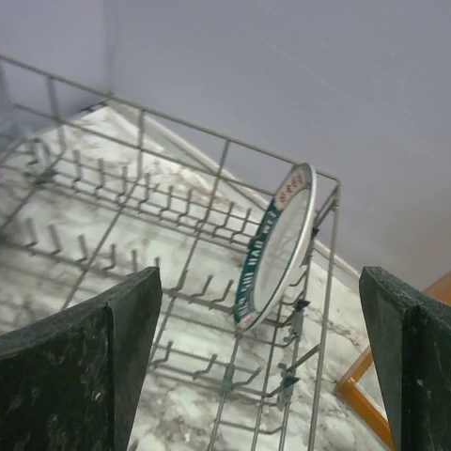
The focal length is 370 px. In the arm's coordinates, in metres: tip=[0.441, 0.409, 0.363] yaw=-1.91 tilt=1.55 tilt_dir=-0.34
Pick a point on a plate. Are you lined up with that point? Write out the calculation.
Plate: at (279, 244)
Spot straight below the gripper: (175, 428)
Offset right in the picture ≈ 0.084 m
Offset up in the picture ≈ 0.186 m
Picture right, in the arm's axes = (cos(yaw), sin(yaw)) = (cos(-1.91), sin(-1.91)) = (-0.333, -0.943)
Picture up, in the arm's axes = (-sin(yaw), cos(yaw)) = (0.943, -0.333)
Move = offset right × picture right + offset up × picture up = 0.084 × (-0.333, -0.943) + 0.186 × (0.943, -0.333) = (0.147, -0.141) m
New position = tip + move = (0.441, 0.409) + (0.147, -0.141) = (0.588, 0.268) m
Distance to move = √(0.147² + (-0.141)²) = 0.204 m
Lined up (within 0.02 m)? 0.204 ≥ 0.02, so no
